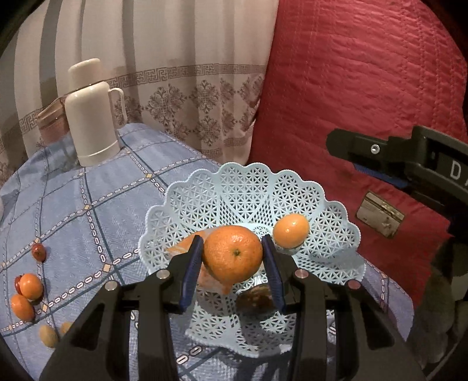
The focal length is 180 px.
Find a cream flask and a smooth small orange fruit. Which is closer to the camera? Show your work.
Cream flask: at (90, 117), depth ≈ 26.7 cm
Smooth small orange fruit: at (290, 230), depth ≈ 18.3 cm
Depths: 18.3 < 26.7
Closer: smooth small orange fruit
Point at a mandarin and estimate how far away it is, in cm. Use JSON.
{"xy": [232, 253], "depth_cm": 10.2}
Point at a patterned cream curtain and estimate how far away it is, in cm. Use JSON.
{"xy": [190, 73], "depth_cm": 60.3}
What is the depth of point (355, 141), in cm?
8.0
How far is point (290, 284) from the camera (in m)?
0.072
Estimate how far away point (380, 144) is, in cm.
6.3
